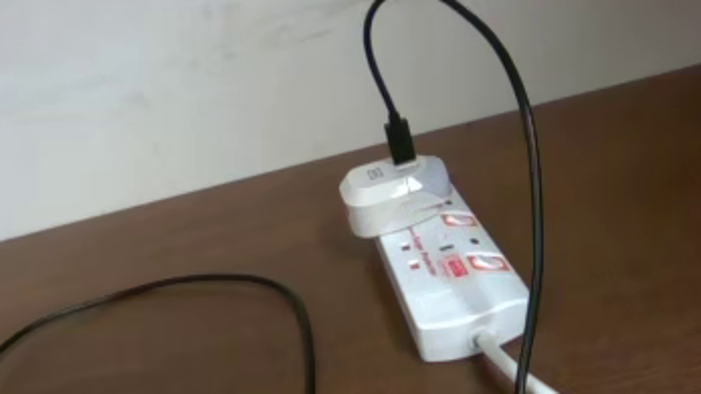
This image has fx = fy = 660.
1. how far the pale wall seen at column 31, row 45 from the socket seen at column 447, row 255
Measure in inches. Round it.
Somewhere around 16 inches.
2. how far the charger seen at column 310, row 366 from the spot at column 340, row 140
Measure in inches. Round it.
Somewhere around 12 inches.
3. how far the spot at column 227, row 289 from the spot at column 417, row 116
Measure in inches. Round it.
Somewhere around 11 inches.
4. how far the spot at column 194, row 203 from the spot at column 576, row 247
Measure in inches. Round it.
Somewhere around 13 inches.
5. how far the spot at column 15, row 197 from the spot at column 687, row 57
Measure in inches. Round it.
Somewhere around 25 inches.
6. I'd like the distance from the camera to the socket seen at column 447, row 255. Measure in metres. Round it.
Maybe 0.40 metres.
